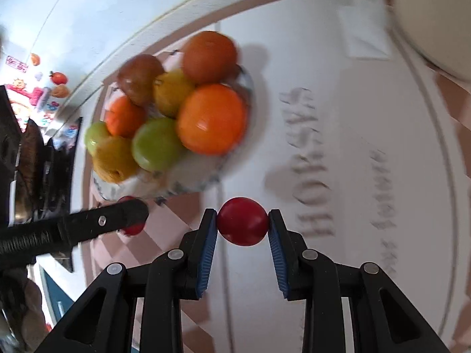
the fruit tray z-depth:
20.8 centimeters.
width of the red fruit near (242, 219) in scene:
3.1 centimeters.
the fruit tray near (195, 172) distance from the red fruit near (242, 219):
10.7 centimeters.
the red fruit near (242, 219) z-depth:
11.4 centimeters.
